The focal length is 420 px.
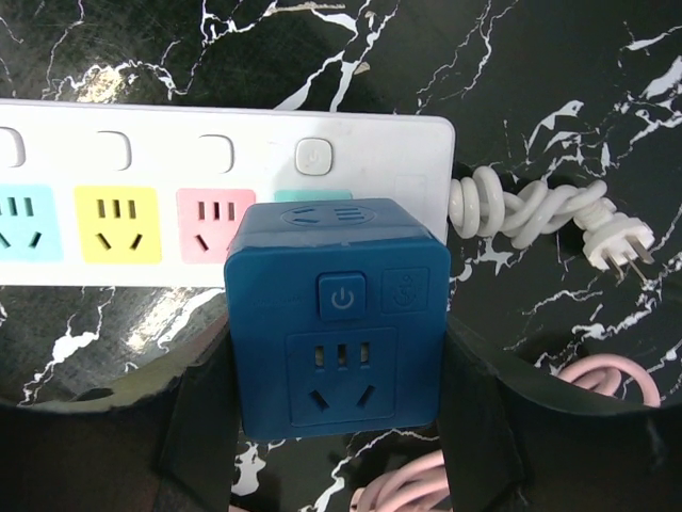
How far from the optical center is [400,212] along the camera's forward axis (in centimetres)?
13.5

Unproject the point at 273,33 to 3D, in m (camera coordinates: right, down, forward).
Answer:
(-0.033, -0.103, 0.189)

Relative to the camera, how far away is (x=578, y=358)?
0.832ft

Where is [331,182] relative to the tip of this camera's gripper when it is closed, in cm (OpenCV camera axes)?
(-0.4, -5.3, 3.1)

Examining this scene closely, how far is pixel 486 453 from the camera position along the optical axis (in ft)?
0.280

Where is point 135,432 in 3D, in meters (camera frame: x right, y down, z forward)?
(-0.033, 0.027, 0.065)

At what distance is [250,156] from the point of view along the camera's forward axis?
174 mm

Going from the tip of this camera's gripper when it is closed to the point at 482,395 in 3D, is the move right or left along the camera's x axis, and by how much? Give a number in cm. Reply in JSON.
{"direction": "right", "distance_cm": 3.1}

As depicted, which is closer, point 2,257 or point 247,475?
point 2,257

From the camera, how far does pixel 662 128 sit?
21.7cm

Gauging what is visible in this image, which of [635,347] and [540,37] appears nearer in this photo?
[540,37]

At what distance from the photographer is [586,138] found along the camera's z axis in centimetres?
21.5

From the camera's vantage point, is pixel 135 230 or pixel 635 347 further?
pixel 635 347

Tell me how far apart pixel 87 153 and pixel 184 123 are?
0.042 m

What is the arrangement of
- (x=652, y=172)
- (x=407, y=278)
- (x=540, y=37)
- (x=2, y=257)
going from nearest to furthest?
(x=407, y=278) → (x=2, y=257) → (x=540, y=37) → (x=652, y=172)

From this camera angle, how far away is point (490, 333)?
0.243m

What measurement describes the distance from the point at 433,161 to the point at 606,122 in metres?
0.104

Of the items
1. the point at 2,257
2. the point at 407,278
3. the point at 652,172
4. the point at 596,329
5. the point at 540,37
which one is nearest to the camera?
the point at 407,278

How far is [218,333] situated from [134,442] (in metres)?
0.051

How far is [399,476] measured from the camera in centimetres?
23.7

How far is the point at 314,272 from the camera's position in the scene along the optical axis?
10.4cm

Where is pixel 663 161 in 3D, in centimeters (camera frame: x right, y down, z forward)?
(17.1, -5.3, 22.2)

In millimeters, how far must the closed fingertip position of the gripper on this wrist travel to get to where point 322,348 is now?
37

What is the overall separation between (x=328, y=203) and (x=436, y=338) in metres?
0.062

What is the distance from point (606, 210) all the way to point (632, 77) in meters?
0.068

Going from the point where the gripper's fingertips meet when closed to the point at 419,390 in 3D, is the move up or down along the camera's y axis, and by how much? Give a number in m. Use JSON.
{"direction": "down", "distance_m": 0.018}

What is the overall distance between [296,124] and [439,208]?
7.3cm
